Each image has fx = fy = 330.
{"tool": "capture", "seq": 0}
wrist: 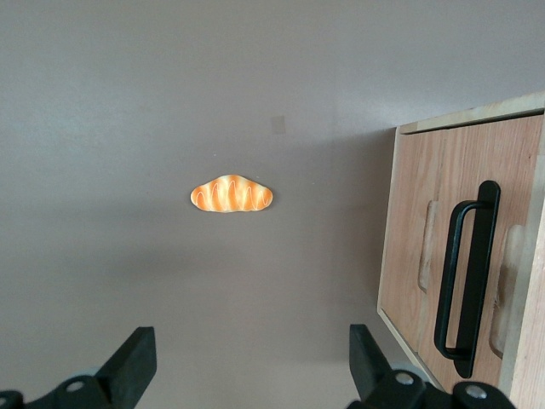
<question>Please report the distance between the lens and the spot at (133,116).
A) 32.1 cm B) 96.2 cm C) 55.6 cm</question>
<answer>C</answer>
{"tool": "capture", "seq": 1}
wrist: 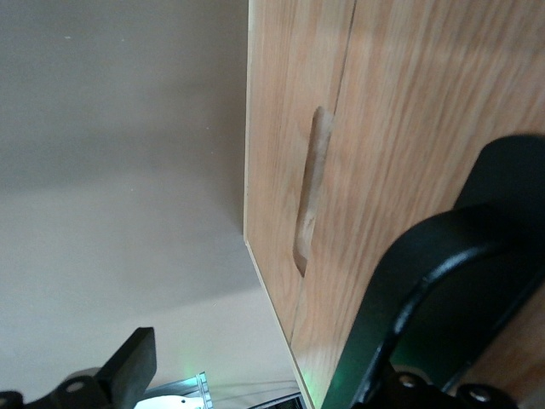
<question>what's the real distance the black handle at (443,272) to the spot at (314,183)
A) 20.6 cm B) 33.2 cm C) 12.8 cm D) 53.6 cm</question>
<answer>C</answer>
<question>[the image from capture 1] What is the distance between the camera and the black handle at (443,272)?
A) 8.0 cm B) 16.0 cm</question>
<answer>A</answer>
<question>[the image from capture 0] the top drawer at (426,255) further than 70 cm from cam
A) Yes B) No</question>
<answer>B</answer>
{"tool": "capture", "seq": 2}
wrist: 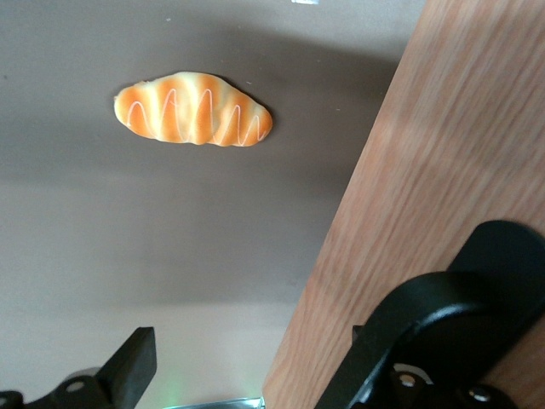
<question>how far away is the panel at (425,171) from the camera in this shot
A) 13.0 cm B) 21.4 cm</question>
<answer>A</answer>
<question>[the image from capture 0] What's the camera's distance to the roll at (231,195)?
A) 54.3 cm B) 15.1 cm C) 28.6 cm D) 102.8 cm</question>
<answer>A</answer>
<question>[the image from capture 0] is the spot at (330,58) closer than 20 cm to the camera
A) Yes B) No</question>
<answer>B</answer>
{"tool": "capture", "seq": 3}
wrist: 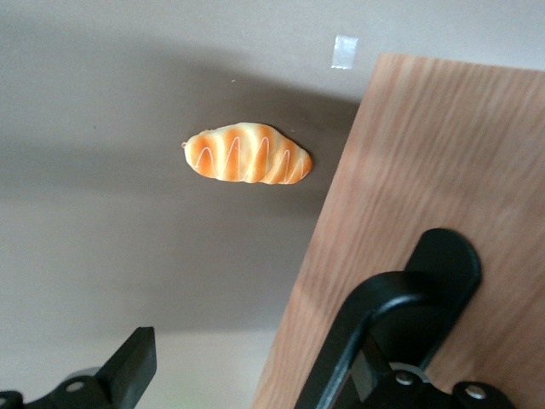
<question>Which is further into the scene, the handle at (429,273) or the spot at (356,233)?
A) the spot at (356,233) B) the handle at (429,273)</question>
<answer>A</answer>
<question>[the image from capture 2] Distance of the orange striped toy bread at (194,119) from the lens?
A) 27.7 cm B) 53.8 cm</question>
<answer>A</answer>
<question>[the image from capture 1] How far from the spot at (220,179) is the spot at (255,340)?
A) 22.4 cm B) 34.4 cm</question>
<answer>B</answer>
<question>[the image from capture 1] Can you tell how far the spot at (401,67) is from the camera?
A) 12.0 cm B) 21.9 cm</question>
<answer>A</answer>
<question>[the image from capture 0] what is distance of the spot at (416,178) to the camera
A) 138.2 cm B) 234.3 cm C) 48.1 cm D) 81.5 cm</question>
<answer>C</answer>
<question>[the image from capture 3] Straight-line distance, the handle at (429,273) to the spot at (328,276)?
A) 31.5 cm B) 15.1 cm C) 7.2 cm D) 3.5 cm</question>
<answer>C</answer>
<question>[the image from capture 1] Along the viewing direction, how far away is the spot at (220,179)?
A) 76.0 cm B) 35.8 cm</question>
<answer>B</answer>
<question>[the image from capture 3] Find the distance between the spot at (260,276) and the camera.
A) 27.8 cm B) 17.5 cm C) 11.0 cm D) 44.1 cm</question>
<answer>D</answer>
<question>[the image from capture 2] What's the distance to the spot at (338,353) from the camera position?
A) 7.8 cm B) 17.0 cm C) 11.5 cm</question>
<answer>B</answer>
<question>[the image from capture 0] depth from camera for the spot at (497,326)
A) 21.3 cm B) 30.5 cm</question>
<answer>B</answer>
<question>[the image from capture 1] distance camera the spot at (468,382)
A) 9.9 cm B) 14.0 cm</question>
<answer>A</answer>
